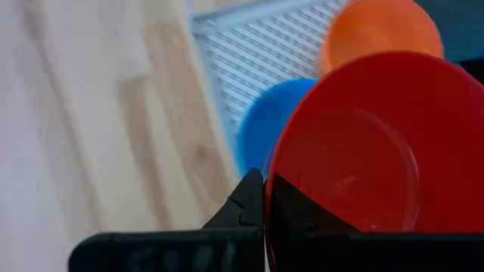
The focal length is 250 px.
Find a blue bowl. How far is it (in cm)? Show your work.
Location: (261, 125)
Endpoints: (242, 170), (290, 80)
Size in the image = √((290 − 242)² + (170 − 80)²) = 102 px
True size ≈ 9.0 cm
Distance = focal length × true size / size in the image = 250 × 9.0 / 102 = 22.1 cm
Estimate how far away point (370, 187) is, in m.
0.139
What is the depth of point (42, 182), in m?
0.249
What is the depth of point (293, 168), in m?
0.131
